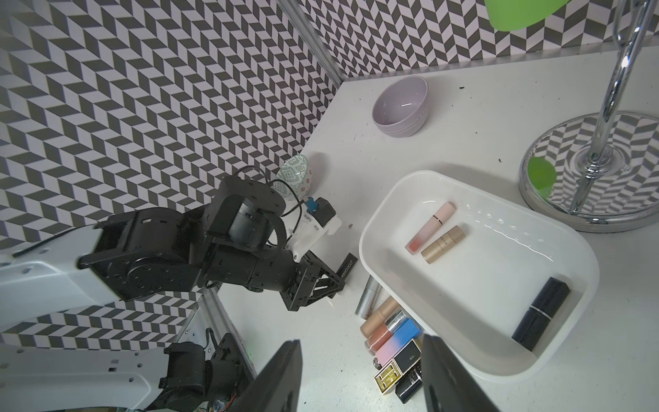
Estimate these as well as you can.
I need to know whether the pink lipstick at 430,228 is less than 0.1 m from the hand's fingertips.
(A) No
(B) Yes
A
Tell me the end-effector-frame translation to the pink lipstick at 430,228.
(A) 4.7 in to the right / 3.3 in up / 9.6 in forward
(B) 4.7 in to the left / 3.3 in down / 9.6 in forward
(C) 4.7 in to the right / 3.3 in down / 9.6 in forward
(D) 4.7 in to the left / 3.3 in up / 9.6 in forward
C
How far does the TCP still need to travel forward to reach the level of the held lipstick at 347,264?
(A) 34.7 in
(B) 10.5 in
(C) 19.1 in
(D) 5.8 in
B
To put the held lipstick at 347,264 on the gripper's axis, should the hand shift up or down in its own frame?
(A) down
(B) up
A
